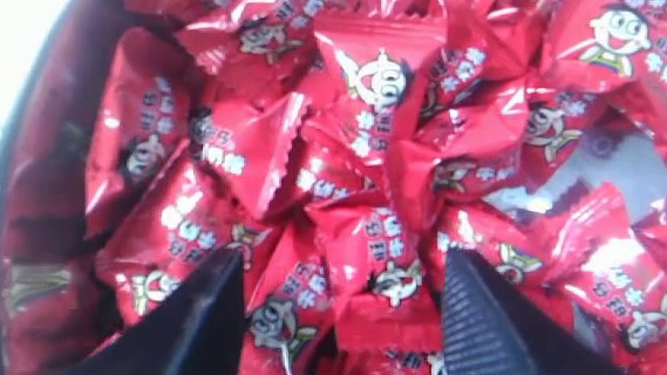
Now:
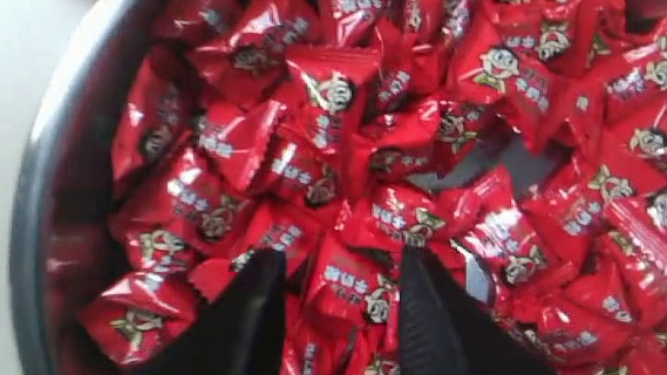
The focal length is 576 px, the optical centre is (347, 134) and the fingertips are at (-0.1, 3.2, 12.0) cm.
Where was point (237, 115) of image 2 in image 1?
[249, 115]
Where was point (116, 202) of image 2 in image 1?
[96, 238]
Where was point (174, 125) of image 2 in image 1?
[165, 134]
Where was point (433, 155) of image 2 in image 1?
[521, 165]
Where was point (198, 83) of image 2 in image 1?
[199, 75]
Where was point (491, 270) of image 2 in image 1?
[606, 328]
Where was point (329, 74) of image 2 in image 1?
[375, 53]
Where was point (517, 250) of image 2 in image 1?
[642, 302]
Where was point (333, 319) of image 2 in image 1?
out of view
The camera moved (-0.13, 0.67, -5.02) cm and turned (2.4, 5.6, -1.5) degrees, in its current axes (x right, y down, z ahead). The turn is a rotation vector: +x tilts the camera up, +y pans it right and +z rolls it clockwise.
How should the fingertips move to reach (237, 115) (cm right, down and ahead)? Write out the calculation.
In image 1: (249, 115)
Lens distortion: small
Without the rotation = (249, 115) rotated by (-2.4, -5.6, 1.5) degrees = (190, 136)
Parallax in x = 190 - 237 = -47 px
Pixels from centre = 190 - 347 = -157 px
Depth = (focal length · move right - pixels from centre · move ahead) / parallax = (576 · (-0.13) - (-157) · (-5.02)) / (-47) = (-74.88 - 788.14) / (-47) = -863.02 / (-47) = 18.4 cm
Right of the camera = (x - centre x) · depth / focal length = (237 - 347) · 18.4 / 576 = -3.5 cm
Down from the camera = (y - centre y) · depth / focal length = (115 - 134) · 18.4 / 576 = -0.6 cm
From the fingertips = (right, down, depth) - fingertips = (-3.5, -0.6, 18.4) - (-0.1, 3.2, 12.0) = (-3.4, -3.8, 6.4) cm
Between the fingers? no
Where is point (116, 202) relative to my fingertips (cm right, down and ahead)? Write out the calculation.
In image 1: (96, 238)
Lens distortion: small
Without the rotation = (96, 238) rotated by (-2.4, -5.6, 1.5) degrees = (20, 261)
Parallax in x = 20 - 116 = -96 px
Pixels from centre = 20 - 347 = -327 px
Depth = (focal length · move right - pixels from centre · move ahead) / parallax = (576 · (-0.13) - (-327) · (-5.02)) / (-96) = (-74.88 - 1641.54) / (-96) = -1716.42 / (-96) = 17.9 cm
Right of the camera = (x - centre x) · depth / focal length = (116 - 347) · 17.9 / 576 = -7.2 cm
Down from the camera = (y - centre y) · depth / focal length = (202 - 134) · 17.9 / 576 = 2.1 cm
From the fingertips = (right, down, depth) - fingertips = (-7.2, 2.1, 17.9) - (-0.1, 3.2, 12.0) = (-7.1, -1.1, 5.9) cm
Between the fingers? no
